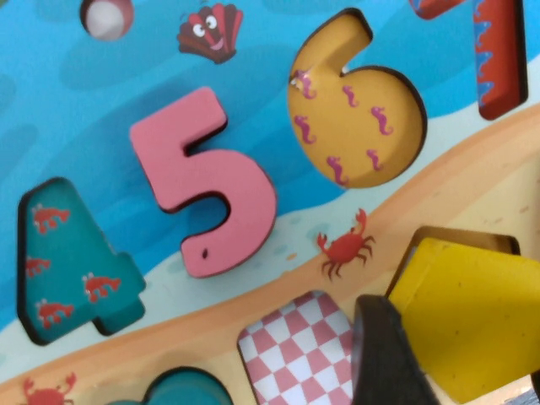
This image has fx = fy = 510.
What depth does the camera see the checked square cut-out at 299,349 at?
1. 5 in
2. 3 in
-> 1.
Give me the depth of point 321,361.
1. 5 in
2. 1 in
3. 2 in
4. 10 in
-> 1.
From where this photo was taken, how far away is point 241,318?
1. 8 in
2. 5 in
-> 2.
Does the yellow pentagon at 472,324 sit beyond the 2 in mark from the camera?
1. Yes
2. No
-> 1.
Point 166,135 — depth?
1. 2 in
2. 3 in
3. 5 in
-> 3.
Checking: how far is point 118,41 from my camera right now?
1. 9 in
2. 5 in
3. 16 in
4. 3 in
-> 2.
